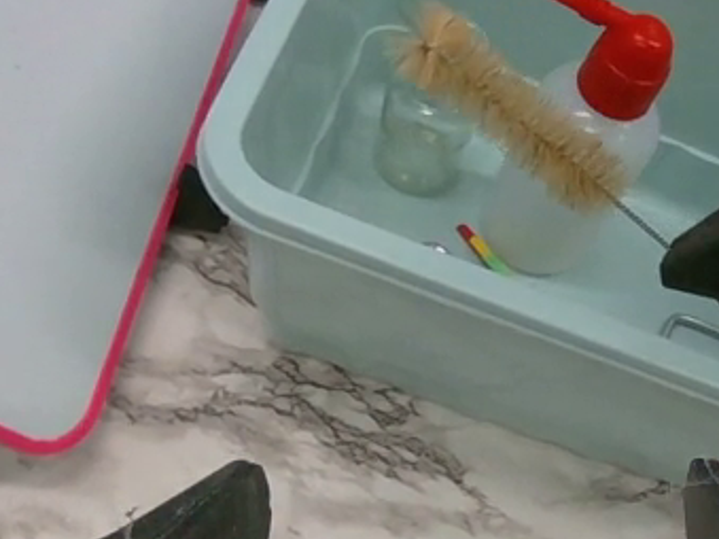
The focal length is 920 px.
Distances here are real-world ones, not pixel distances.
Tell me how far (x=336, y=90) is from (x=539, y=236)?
0.120 metres

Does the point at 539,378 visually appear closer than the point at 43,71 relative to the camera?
Yes

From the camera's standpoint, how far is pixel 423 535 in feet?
1.308

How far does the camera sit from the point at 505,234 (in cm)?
45.7

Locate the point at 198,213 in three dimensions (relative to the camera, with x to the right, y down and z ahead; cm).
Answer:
(-7.2, -2.5, 45.2)

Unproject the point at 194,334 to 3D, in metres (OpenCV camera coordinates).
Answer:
(-0.072, 0.030, 0.432)

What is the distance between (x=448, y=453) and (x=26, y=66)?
0.233m

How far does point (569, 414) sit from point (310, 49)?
0.183 metres

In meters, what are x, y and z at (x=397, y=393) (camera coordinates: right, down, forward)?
(0.019, 0.058, 0.431)

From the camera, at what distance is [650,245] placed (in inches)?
19.36

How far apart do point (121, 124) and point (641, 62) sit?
219 millimetres

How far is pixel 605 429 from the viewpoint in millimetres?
384

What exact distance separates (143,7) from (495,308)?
9.24 inches

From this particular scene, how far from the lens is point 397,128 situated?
457 millimetres

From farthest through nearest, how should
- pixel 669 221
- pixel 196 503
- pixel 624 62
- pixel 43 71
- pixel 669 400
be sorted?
1. pixel 669 221
2. pixel 43 71
3. pixel 624 62
4. pixel 669 400
5. pixel 196 503

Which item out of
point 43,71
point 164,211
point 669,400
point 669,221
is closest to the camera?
point 669,400

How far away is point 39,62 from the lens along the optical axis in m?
0.392

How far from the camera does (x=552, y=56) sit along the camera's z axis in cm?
45.7

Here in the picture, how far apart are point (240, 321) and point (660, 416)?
19.7 centimetres

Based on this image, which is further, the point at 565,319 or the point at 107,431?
the point at 107,431

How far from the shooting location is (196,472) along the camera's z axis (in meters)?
0.401

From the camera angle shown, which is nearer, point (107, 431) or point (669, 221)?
point (107, 431)

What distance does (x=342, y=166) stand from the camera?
482mm
